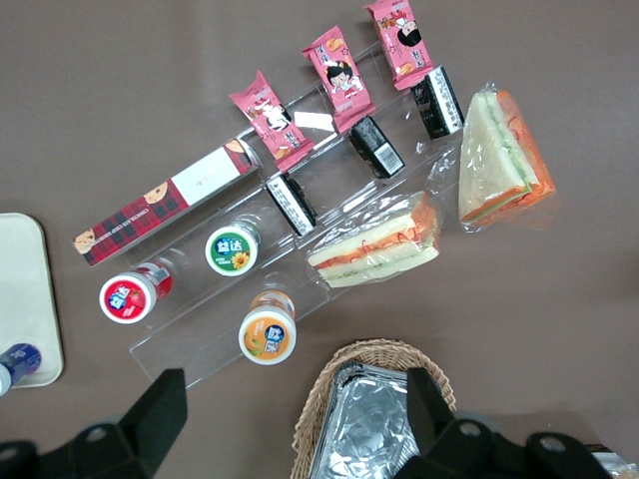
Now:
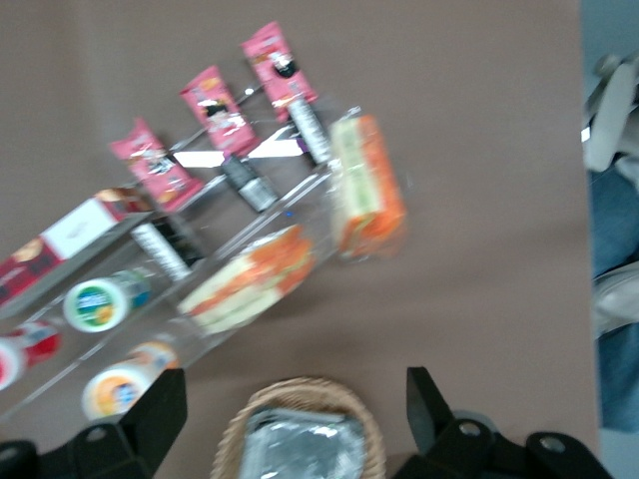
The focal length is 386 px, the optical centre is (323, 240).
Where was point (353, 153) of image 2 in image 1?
[500, 126]
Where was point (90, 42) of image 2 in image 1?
out of view
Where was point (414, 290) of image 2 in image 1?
[495, 266]
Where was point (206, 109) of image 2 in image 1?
[327, 69]
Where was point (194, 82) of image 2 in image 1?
[318, 41]
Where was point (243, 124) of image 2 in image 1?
[361, 88]
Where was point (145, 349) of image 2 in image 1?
[274, 296]
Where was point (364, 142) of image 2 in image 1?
[508, 117]
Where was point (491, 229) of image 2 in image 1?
[575, 214]
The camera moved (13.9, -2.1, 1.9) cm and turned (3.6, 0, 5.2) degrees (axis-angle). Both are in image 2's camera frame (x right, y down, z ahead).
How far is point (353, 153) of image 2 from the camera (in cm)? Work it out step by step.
In image 1: (500, 126)
Lens distortion: small
Without the rotation = (500, 126) rotated by (-3.6, 0, -5.2) degrees = (487, 137)
Disparity in x = 487 - 353 = 134 px
Pixels from centre = 487 - 323 = 164 px
Depth = (focal length * move right - pixels from centre * move ahead) / disparity = (386 * 13.9 - 164 * 1.9) / 134 = (5365.4 - 311.6) / 134 = 5053.8 / 134 = 37.7 cm
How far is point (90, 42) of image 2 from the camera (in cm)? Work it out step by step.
In image 1: out of view, so can't triangulate
Depth ~ 54.0 cm
